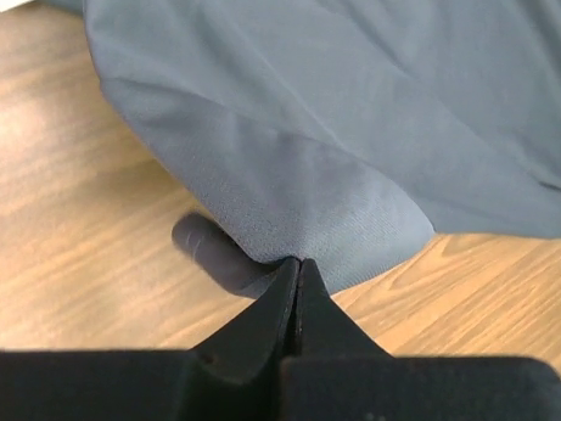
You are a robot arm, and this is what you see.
How far would I have to move to get from the point at (559,139) to the grey t-shirt at (415,68) in a straight line? I need it in mm. Tell me briefly.
Best guess: 136 mm.
Work out how far the point at (90,111) is from the point at (63,318). I need it in mm. Tell me briefly.
That's roughly 100 mm.
Checking: how far is the point at (458,180) from my camera right now? I need it in mm. Tell me briefly.
That's 301 mm.
What's the camera's distance to the grey t-shirt at (415,68)? I need it in mm. Tell me briefly.
It's about 281 mm away.
Of the point at (133,141) and the point at (559,139), which is a longer way from the camera? Tell me briefly.
The point at (559,139) lies farther out.
